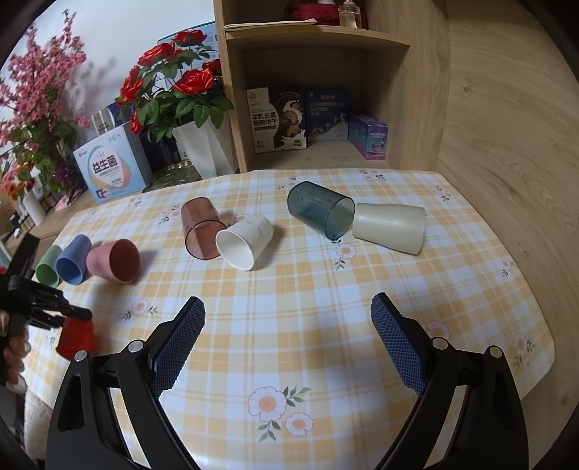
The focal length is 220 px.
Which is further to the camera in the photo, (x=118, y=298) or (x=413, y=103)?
(x=413, y=103)

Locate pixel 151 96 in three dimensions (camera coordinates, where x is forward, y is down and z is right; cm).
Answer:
(34.3, -30.9, -28.8)

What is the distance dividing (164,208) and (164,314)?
292mm

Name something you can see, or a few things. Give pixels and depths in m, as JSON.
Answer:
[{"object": "checked tablecloth", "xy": [290, 289], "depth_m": 0.283}]

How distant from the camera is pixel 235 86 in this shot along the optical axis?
0.404 metres

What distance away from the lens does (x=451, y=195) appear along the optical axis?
0.422 m

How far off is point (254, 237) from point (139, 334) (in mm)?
213

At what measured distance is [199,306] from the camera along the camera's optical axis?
4.08 inches

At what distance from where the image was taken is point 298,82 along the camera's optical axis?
24.75 inches

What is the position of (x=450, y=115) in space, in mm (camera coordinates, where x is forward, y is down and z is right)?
(391, -321, 423)

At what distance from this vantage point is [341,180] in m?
0.484

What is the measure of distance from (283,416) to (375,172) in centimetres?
53.1

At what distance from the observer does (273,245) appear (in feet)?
1.136

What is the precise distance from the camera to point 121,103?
409mm

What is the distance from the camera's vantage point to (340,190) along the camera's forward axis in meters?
0.450

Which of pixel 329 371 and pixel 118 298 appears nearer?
pixel 329 371

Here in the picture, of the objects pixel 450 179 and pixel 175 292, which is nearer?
pixel 175 292

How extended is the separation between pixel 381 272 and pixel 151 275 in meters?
0.351
